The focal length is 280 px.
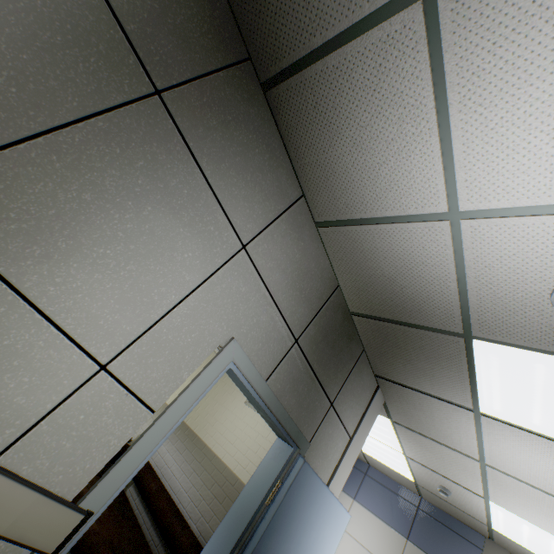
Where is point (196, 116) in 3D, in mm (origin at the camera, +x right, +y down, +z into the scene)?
(-441, -876, 1511)

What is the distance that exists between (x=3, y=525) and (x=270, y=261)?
173 centimetres

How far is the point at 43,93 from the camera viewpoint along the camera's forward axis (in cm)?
108

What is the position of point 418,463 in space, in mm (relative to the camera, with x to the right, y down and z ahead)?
(2074, 2733, 4059)

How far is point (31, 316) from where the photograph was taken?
1.12 m

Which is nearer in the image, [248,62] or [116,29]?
[116,29]

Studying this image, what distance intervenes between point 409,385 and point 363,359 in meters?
0.52

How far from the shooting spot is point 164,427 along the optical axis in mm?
1507

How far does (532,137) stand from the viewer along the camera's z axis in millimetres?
1153

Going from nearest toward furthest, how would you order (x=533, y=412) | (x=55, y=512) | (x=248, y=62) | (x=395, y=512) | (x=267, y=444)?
1. (x=55, y=512)
2. (x=248, y=62)
3. (x=533, y=412)
4. (x=267, y=444)
5. (x=395, y=512)

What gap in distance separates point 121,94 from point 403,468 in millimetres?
5894

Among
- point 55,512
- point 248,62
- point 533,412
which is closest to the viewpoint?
point 55,512

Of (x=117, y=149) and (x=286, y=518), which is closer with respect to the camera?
(x=117, y=149)

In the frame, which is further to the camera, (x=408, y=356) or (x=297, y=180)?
(x=408, y=356)

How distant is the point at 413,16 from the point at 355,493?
6852 mm

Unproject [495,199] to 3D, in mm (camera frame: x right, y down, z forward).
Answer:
(1085, -385, 1375)

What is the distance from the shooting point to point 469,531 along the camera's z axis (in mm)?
4395

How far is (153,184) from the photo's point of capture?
1.39 m

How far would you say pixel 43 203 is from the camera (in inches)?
43.8

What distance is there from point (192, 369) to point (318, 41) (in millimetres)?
1892

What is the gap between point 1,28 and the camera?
39.0 inches

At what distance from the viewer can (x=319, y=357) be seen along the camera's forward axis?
2484mm

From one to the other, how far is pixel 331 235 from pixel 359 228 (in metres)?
0.28
